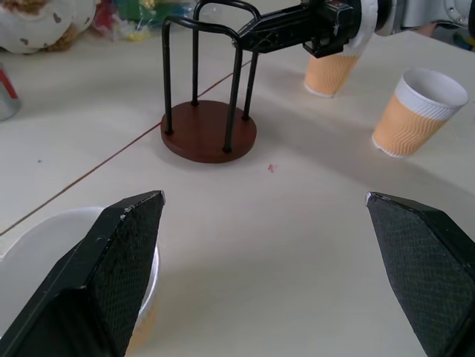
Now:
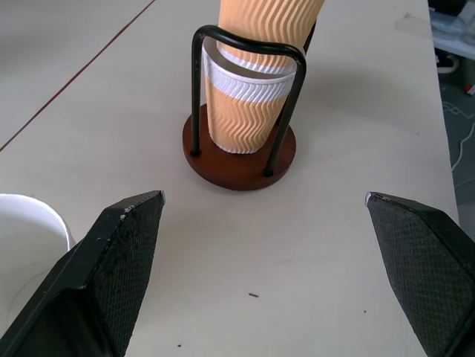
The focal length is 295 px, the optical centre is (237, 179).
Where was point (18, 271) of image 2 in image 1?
hidden
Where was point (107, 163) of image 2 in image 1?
[182, 196]
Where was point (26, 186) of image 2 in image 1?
[112, 200]
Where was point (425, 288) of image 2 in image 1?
on the gripper
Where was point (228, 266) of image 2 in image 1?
[272, 321]
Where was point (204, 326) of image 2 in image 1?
out of view
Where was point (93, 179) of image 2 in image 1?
[168, 207]
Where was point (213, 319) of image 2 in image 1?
out of view
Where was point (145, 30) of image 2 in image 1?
hidden
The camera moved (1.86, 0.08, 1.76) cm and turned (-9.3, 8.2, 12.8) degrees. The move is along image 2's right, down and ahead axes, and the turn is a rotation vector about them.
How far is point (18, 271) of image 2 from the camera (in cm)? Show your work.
Same point in image 1: hidden, so can't triangulate
Depth ≈ 18.0 cm
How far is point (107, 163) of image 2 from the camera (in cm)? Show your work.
Same point in image 1: (182, 196)
Lens distortion: small
With the camera's turn undone = (182, 196) rotated by (9.3, -8.2, -12.8) degrees = (137, 165)
Disparity in x = 137 − 107 = 30 px
Pixels from centre = 137 − 237 = -100 px
Depth = (focal length × move right − pixels from centre × move ahead) / disparity = (295 × 1.86 − (-100) × 1.76) / 30 = (548.7 − (-176)) / 30 = 724.7 / 30 = 24.2 cm
